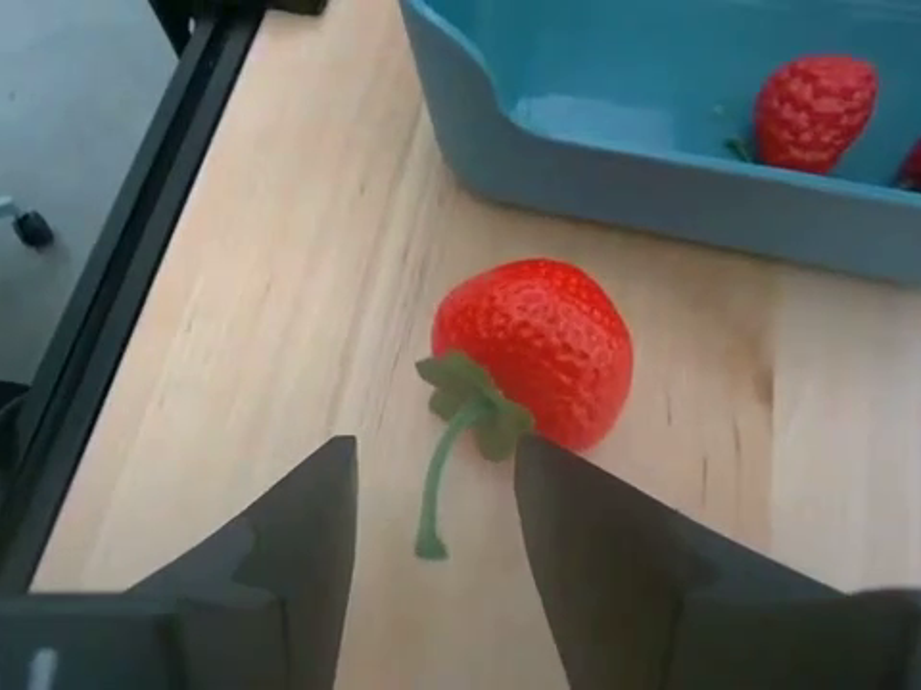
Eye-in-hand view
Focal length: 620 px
(1) Would the blue tray at 620,115 be on the right or left hand side of a person looking over the camera's shoulder?
Solution: right
(2) Which vertical rule-of-thirds line is the blue tray at 620,115 nearer to: left or right?
Solution: right
